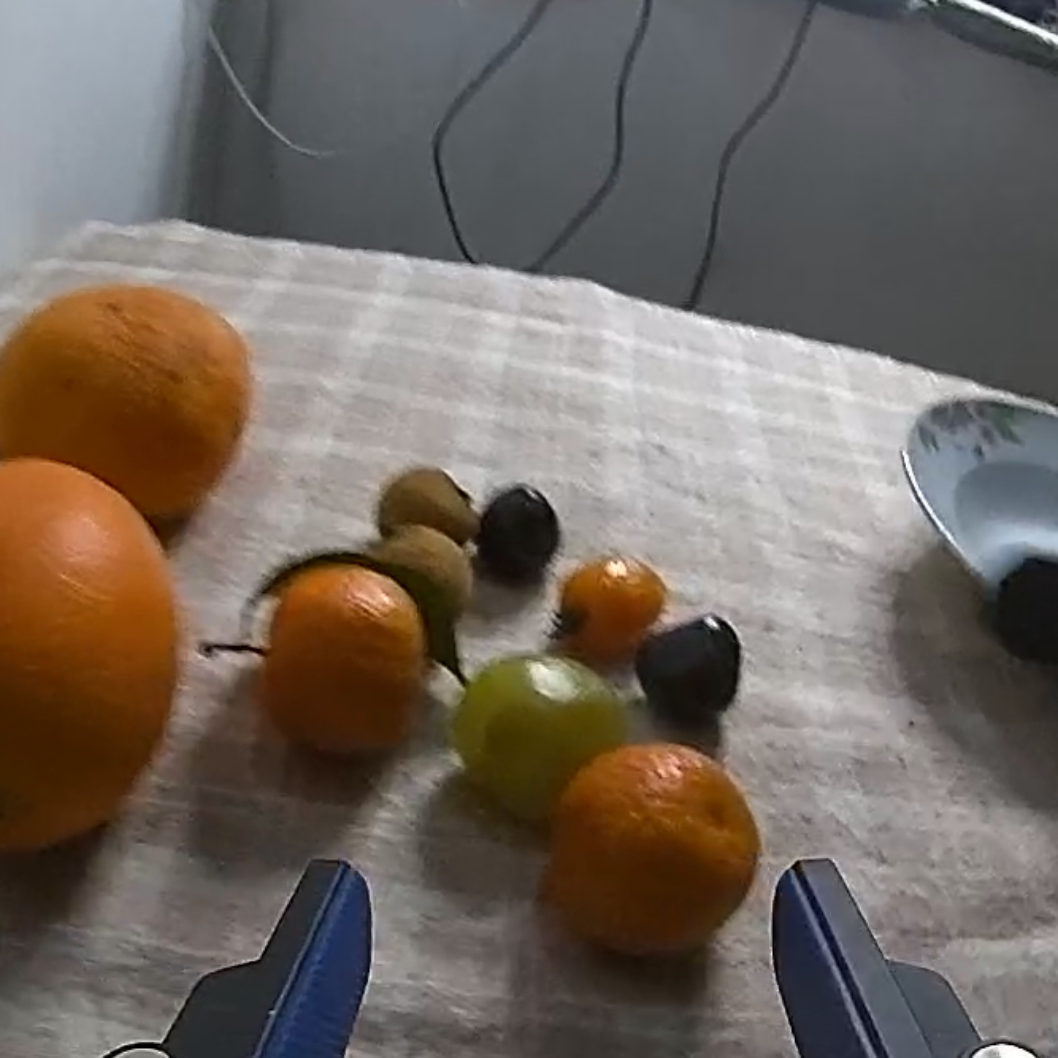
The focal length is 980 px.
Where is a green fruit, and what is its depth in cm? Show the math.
Location: (533, 717)
Endpoints: (476, 782), (589, 669)
Apparent size = √((589 - 476)² + (782 - 669)²) = 160 px
Real size ≈ 3.2 cm
Distance from the camera = focal length · real size / apparent size = 980 · 3.2 / 160 = 19.6 cm
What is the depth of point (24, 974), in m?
0.14
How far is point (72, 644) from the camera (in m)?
0.14
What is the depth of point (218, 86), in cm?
57.7
